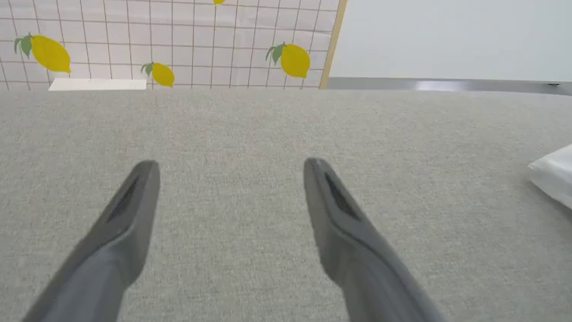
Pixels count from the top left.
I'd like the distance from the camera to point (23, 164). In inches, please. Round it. Somewhere near 10in.
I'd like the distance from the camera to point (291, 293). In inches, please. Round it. Somewhere near 9in.
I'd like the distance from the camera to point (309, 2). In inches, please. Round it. Somewhere near 35in.
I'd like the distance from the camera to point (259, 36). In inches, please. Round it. Somewhere near 36in.
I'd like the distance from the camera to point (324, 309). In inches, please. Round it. Somewhere near 9in.
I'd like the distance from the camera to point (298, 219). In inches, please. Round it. Somewhere near 11in.
